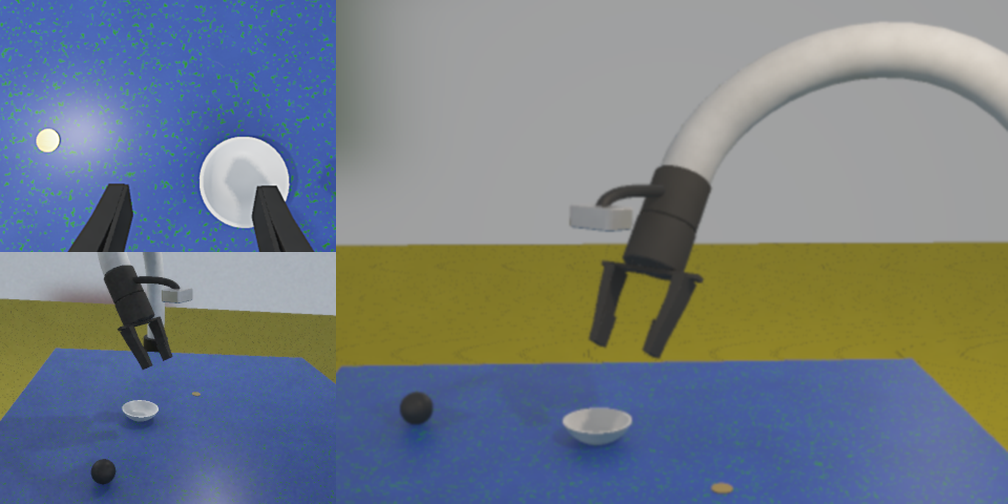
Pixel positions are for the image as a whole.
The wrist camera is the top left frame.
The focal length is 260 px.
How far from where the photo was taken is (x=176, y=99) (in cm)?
25.2

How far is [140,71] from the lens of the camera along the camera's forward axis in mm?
256

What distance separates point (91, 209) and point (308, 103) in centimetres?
23.4

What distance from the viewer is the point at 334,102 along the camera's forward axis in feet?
0.771

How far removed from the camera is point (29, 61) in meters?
0.268

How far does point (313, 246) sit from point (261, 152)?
0.103 metres

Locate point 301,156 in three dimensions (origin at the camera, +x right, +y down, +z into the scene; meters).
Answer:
(0.129, 0.030, 0.238)

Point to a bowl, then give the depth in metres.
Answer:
(239, 178), 0.241 metres

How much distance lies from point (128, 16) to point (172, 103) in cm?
9.9

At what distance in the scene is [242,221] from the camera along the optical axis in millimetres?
225

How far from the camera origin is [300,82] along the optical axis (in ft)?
0.783

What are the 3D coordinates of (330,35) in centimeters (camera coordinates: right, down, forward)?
(16.2, -9.0, 23.5)

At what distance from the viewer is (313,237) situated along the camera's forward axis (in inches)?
9.34

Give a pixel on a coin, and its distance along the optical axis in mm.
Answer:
(48, 140), 263 mm

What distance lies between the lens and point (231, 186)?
0.242m
